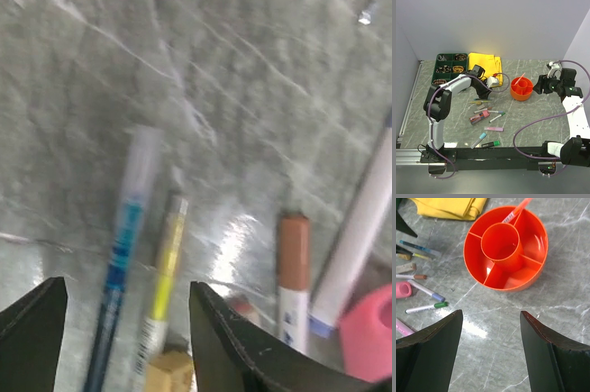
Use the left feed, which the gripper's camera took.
Sideways distance, fingertips to the blue pen at (114, 325)? [m]
Answer:
It comes to 0.007 m to the left.
What distance is the yellow pen at (157, 302) from the robot's fingertips? [m]
Answer:
approx 0.040 m
How far ahead of the fingertips, along the gripper's axis, is the blue pen at (114, 325)? [m]
Answer:
The blue pen at (114, 325): 0.011 m.
